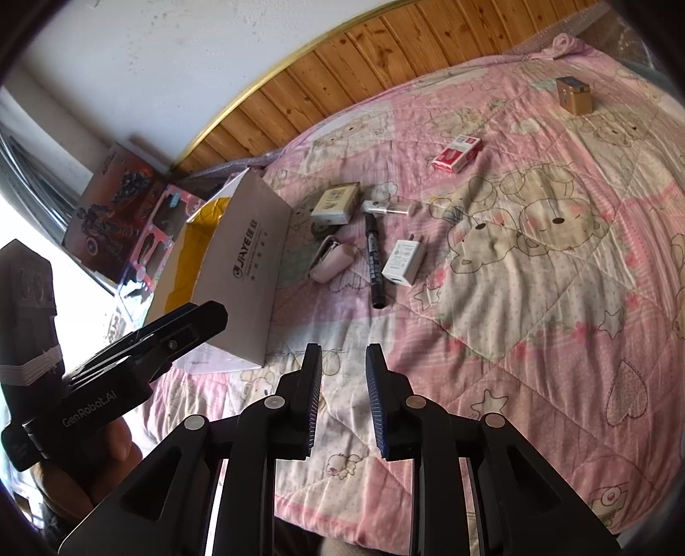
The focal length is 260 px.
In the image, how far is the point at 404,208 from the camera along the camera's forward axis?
1.025 ft

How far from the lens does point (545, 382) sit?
0.14 metres

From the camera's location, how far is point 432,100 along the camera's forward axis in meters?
0.43

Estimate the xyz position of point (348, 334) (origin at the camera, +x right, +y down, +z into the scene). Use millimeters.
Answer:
(10, 54, 276)

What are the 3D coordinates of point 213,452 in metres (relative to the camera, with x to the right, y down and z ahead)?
(-0.038, 0.052, 0.062)

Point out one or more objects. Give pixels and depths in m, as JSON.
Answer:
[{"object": "marker", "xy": [375, 261], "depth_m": 0.290}]

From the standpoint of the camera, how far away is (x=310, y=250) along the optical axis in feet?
1.28

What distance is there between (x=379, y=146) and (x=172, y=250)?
461mm

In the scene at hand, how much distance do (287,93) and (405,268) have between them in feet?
2.02

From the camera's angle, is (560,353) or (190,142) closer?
(560,353)

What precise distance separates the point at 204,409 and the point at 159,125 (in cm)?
88.9

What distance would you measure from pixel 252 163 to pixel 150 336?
0.78 m

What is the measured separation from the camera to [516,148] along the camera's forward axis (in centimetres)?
25.5

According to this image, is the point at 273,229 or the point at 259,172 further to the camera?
the point at 259,172

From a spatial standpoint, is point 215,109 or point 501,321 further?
point 215,109

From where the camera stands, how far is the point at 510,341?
0.17m

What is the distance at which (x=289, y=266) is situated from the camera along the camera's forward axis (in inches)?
15.80

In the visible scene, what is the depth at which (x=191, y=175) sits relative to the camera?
812mm
